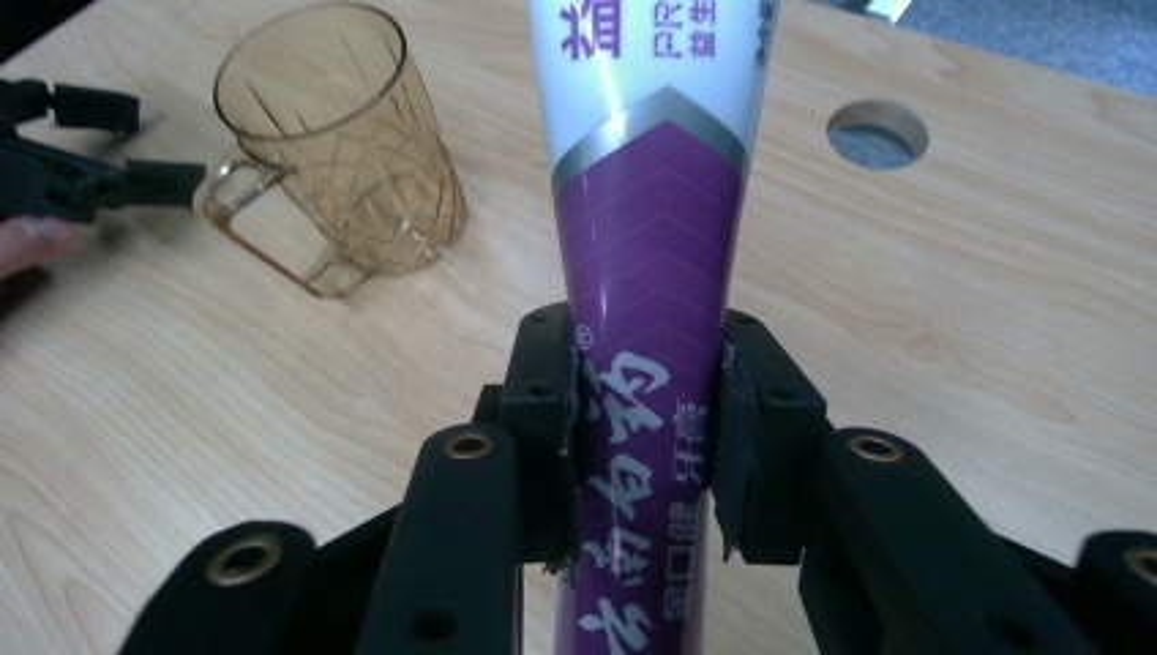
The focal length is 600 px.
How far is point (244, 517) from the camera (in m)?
0.25
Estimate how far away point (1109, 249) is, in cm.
26.4
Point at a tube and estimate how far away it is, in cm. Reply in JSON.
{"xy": [653, 66], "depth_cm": 7.4}
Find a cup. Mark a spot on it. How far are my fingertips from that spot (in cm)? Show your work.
Where the fingertips would meet: at (624, 361), depth ≈ 11.2 cm
Cup: at (320, 88), depth ≈ 27.4 cm
Forward = object depth - fingertip depth = 27.4 - 11.2 = 16.2 cm
Right of the fingertips ≈ -12.8 cm
Down from the fingertips ≈ -11.7 cm
Straight-line distance = sqrt(forward^2 + right^2 + down^2) = sqrt(16.2^2 + (-12.8)^2 + (-11.7)^2) = 23.7 cm
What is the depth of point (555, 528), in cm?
8.0
